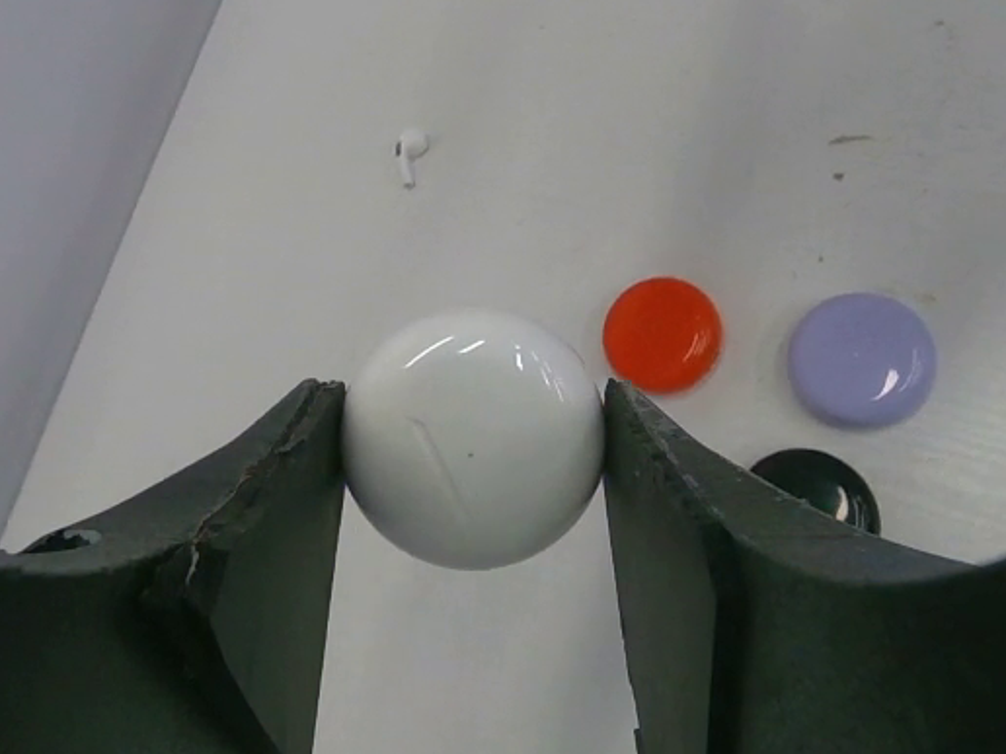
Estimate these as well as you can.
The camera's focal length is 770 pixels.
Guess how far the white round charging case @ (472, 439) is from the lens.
130mm

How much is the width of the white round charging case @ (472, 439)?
46mm

